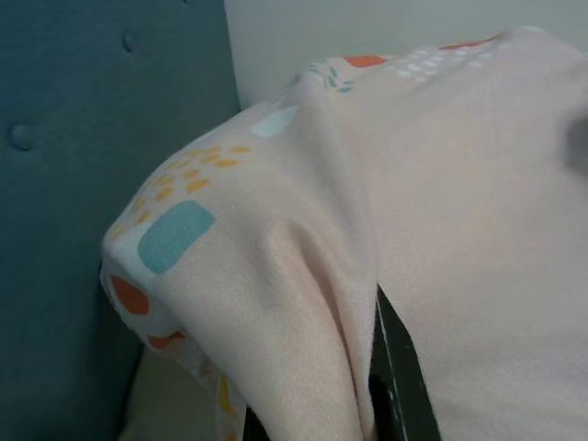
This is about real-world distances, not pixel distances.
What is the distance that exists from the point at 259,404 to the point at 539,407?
0.212 ft

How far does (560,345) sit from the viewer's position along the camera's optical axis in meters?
0.096

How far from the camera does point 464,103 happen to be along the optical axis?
0.561ft

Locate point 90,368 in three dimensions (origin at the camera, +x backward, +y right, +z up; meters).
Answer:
(-0.429, -0.237, -0.170)

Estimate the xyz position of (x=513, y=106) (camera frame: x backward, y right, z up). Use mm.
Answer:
(-177, 101, 53)

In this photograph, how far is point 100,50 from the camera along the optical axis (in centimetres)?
42.3

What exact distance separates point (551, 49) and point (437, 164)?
0.130m

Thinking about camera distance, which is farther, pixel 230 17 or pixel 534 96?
pixel 230 17

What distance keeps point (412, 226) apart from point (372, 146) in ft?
0.115

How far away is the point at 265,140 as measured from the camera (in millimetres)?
128

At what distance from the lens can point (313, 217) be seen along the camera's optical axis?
89mm

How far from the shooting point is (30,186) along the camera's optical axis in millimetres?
337

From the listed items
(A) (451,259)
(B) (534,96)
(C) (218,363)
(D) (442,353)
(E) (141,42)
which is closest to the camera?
(C) (218,363)

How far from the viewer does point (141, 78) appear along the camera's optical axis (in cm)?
51.1

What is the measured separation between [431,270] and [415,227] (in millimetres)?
15

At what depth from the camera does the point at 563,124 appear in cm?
17.3

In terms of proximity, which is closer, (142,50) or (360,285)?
(360,285)

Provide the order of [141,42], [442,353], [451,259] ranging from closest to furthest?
[442,353]
[451,259]
[141,42]

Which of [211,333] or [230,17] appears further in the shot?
[230,17]

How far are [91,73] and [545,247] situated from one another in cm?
45.0

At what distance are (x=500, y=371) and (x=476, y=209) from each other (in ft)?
0.199

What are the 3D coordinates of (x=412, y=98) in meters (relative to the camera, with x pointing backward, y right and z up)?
(-0.166, 0.050, 0.053)

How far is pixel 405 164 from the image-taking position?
0.135m
